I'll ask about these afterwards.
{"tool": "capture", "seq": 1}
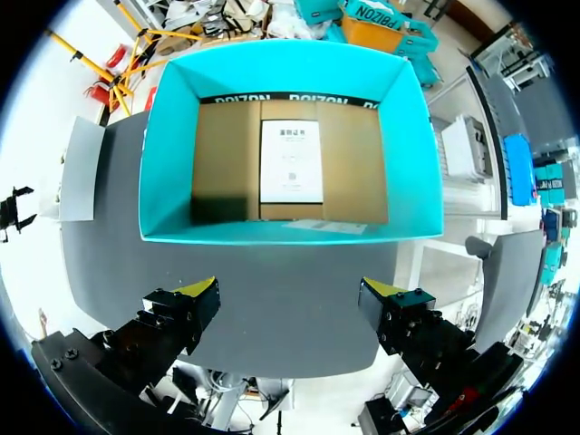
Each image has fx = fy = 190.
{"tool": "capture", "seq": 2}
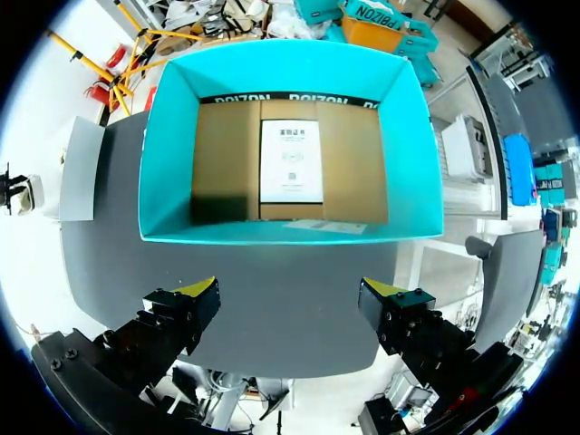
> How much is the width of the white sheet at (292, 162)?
Approximately 114 millimetres.
